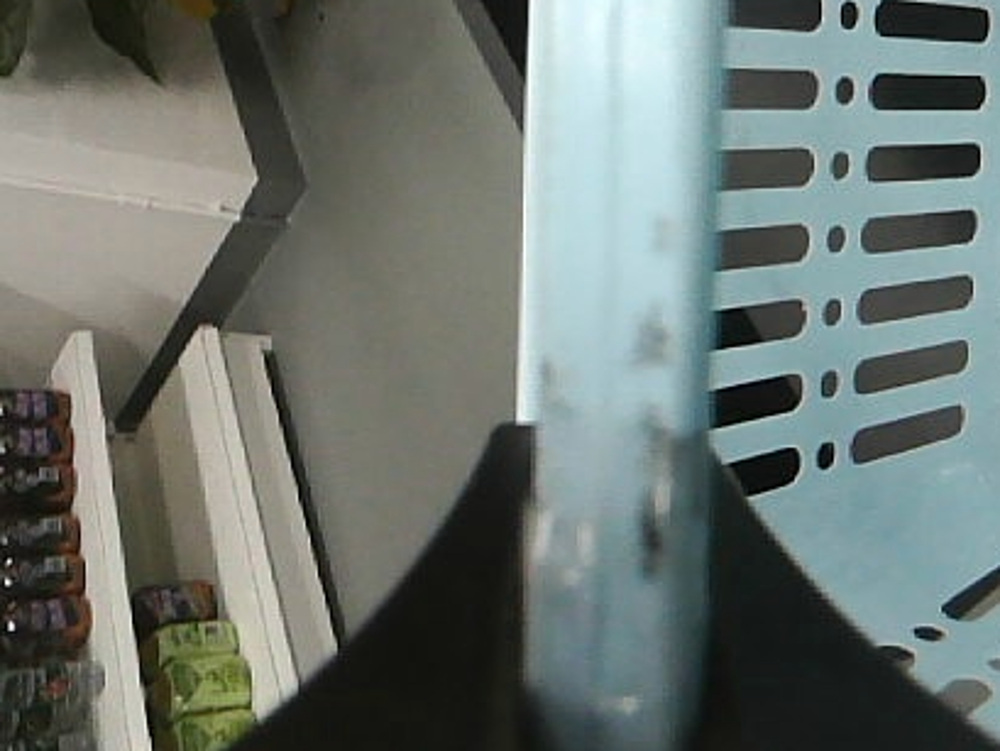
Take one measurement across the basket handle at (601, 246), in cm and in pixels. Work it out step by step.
True size: about 1.4 cm
Opposite edges: (526, 242), (709, 252)
Size in the image = sqrt((709 - 526)^2 + (252 - 242)^2) = 183 px
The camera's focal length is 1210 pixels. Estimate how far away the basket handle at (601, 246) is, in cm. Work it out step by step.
Depth = focal length * true size / size in the image = 1210 * 1.4 / 183 = 9.3 cm
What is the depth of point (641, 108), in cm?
8.7
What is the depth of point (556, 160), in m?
0.090
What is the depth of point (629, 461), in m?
0.085
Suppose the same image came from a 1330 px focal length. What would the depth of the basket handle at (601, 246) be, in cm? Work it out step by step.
Depth = focal length * true size / size in the image = 1330 * 1.4 / 183 = 10.2 cm
